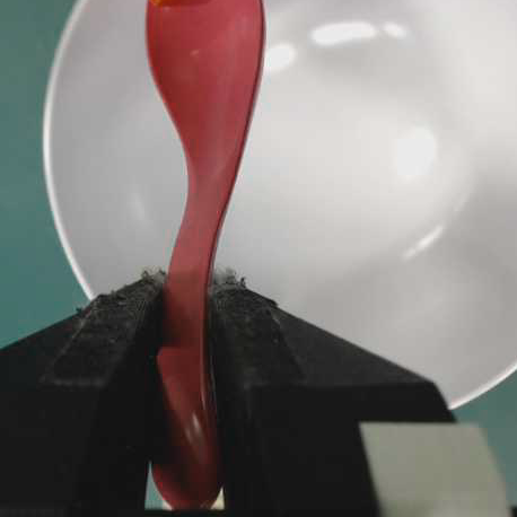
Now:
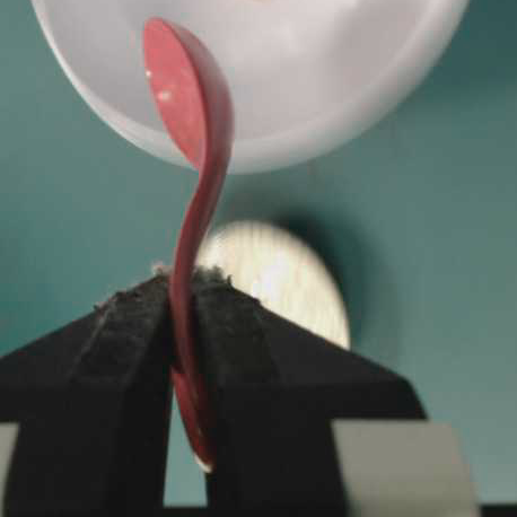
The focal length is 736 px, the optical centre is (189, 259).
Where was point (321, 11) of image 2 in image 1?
[367, 231]
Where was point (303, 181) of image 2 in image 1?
hidden
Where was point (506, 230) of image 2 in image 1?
[507, 471]
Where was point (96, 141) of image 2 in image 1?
[68, 277]
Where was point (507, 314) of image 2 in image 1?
out of view
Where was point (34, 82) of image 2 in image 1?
[3, 197]
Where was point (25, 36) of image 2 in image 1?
[0, 145]
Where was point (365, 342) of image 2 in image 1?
out of view
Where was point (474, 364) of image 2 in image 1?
out of view
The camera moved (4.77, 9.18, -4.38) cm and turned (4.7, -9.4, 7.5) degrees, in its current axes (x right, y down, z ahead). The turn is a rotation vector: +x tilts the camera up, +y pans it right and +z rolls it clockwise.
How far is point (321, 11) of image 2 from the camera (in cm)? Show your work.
In image 1: (367, 231)
Lens distortion: small
With the camera's turn undone = (367, 231) rotated by (-4.7, 9.4, -7.5) degrees = (499, 259)
Disparity in y = 259 - 11 = 248 px
Pixels from centre = 259 - 259 = 0 px
Depth = (focal length * move down - pixels from centre * move ahead) / disparity = (736 * 9.18 - 0 * (-4.38)) / 248 = (6756.48 - 0) / 248 = 6756.48 / 248 = 27.2 cm
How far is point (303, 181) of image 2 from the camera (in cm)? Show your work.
In image 1: hidden, so can't triangulate
Estimated depth ≈ 31.5 cm
